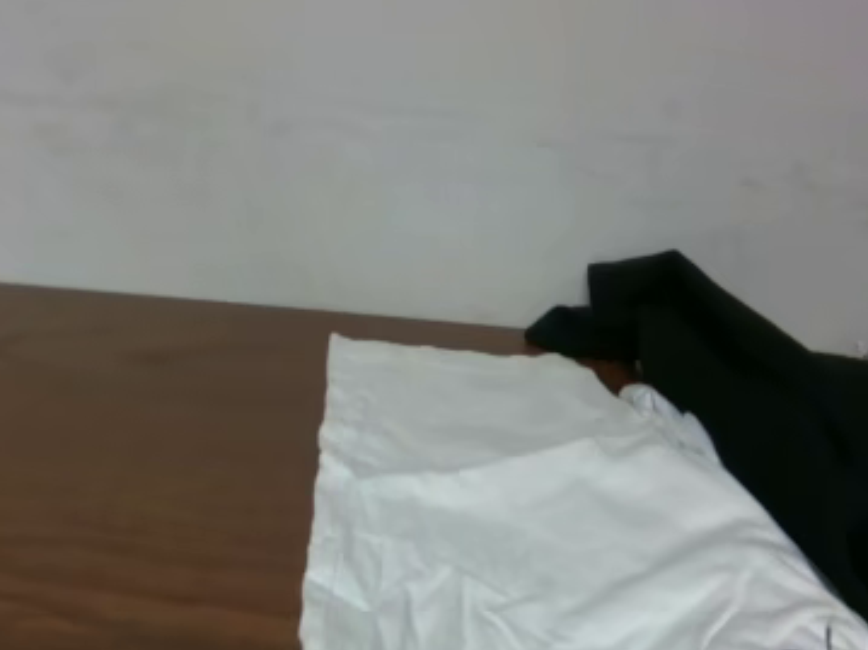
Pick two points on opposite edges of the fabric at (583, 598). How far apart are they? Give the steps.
Real span ≈ 22.9 cm
Edge pixels: (303, 600), (832, 597)
Apparent span = √((832 − 303)² + (600 − 597)²) = 529 px
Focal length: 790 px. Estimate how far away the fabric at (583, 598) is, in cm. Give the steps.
Depth = focal length × real span / apparent span = 790 × 22.9 / 529 = 34.2 cm
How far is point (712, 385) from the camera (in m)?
0.483
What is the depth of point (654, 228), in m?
0.584
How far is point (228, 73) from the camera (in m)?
0.532
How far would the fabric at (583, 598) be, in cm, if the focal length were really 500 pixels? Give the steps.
Depth = focal length × real span / apparent span = 500 × 22.9 / 529 = 21.6 cm
